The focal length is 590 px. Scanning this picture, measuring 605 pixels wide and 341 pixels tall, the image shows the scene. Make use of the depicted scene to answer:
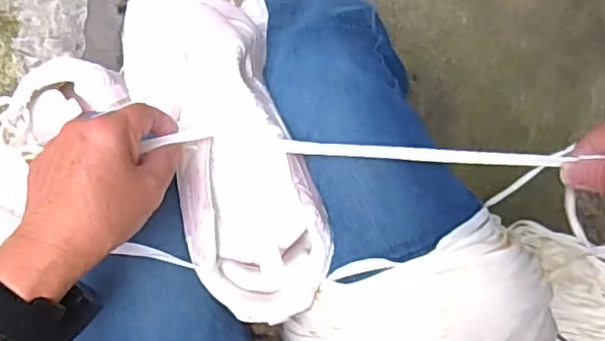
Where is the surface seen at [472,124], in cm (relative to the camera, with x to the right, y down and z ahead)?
(25.3, -6.8, 89.6)

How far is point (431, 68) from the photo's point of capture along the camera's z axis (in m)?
0.90

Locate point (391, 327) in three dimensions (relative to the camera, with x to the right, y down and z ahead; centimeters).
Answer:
(5.9, 10.6, 40.4)

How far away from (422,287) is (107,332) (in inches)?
8.54

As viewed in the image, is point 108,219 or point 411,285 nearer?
point 108,219

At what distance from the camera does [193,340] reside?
1.378 ft

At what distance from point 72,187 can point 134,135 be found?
0.05 meters

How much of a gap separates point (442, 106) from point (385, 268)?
530 mm

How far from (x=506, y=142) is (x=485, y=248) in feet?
1.70

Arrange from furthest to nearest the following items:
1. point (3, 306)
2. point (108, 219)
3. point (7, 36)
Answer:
1. point (7, 36)
2. point (108, 219)
3. point (3, 306)

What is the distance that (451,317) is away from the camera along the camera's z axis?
0.40 m

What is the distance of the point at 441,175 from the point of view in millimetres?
433

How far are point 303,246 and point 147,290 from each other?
0.13 metres

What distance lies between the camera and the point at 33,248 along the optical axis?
29.6 centimetres

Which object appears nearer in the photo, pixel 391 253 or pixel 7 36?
pixel 391 253

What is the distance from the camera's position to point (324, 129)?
0.43m

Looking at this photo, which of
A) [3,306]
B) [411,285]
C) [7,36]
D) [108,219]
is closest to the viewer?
[3,306]

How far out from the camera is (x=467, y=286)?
402mm

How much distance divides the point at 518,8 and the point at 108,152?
0.76m

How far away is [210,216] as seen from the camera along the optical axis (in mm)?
406

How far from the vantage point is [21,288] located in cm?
28.2

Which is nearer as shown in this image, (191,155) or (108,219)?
(108,219)

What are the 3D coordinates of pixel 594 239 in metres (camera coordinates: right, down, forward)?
(0.441, 0.104, 0.923)
